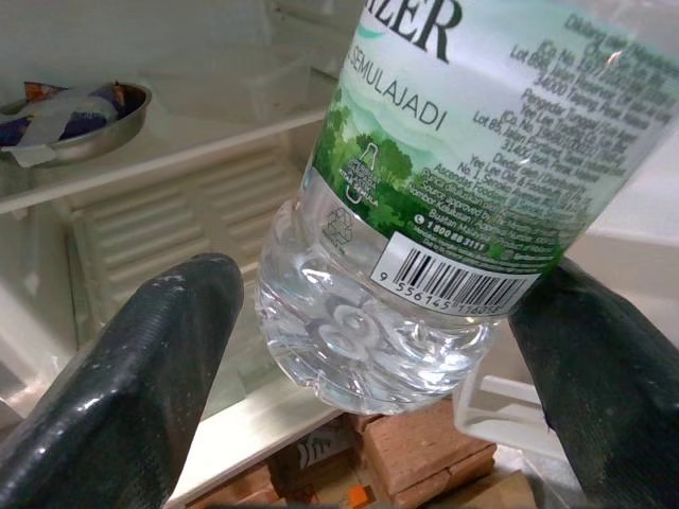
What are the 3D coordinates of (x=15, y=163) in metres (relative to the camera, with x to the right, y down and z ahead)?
(-0.295, -0.080, 0.381)

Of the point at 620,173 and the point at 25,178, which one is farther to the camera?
the point at 25,178

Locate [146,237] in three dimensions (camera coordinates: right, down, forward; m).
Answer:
(-0.259, -0.022, 0.561)

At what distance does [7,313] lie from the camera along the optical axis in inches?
13.15

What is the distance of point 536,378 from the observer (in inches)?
3.40

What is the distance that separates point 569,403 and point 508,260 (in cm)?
2.7

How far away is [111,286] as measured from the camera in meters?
0.50

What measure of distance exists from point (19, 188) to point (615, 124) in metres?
0.45

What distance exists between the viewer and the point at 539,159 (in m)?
0.06

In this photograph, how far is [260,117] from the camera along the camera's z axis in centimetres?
43.2

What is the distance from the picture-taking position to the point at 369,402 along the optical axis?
0.365 ft

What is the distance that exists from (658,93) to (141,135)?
0.46 m

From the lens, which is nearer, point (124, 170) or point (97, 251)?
point (124, 170)

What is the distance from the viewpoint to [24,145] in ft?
1.24

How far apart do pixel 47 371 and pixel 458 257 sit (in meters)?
0.41

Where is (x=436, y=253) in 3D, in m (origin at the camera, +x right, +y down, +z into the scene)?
(0.016, 0.000, 0.073)

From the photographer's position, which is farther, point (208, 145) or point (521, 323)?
point (208, 145)

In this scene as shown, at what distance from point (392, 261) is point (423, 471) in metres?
0.67

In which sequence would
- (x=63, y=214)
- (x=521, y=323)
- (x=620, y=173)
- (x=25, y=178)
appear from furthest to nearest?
1. (x=63, y=214)
2. (x=25, y=178)
3. (x=521, y=323)
4. (x=620, y=173)

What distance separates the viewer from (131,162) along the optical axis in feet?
1.31

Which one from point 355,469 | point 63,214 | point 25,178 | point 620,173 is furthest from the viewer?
point 355,469

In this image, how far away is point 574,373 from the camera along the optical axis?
7.3 centimetres

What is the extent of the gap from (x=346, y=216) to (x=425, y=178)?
1.8 cm
